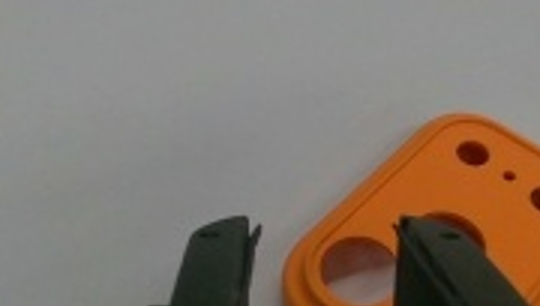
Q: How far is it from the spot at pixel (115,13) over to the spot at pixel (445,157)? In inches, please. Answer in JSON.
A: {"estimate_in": 4.5}
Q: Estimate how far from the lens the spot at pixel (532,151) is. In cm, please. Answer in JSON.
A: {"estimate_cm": 16.0}
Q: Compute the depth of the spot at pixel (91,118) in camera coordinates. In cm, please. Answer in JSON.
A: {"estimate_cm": 18.4}
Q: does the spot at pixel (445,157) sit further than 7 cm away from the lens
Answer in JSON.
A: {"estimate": true}
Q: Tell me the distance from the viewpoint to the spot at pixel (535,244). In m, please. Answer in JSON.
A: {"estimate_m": 0.143}
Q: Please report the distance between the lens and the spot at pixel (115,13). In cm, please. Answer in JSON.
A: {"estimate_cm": 21.3}
